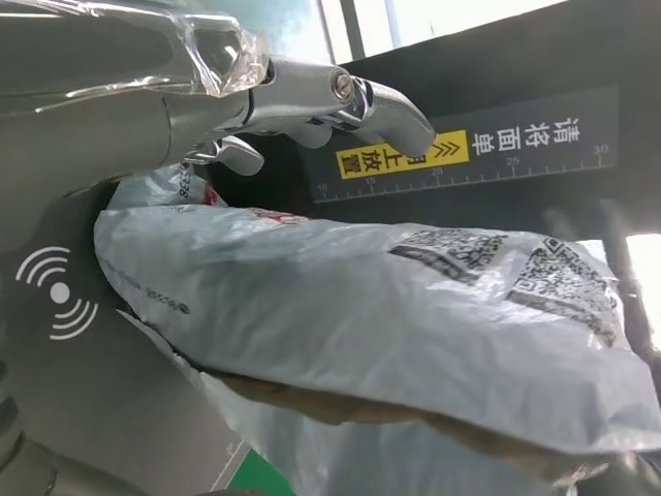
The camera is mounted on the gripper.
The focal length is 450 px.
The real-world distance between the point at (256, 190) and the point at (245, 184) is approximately 11 mm.
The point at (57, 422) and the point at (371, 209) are 238 mm apart.
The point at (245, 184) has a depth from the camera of 360 mm.
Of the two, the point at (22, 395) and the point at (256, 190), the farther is the point at (256, 190).
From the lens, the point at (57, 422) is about 238 mm away.
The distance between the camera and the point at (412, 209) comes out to 320 mm.
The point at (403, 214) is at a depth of 324 mm.
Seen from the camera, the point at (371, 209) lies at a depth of 331 mm.
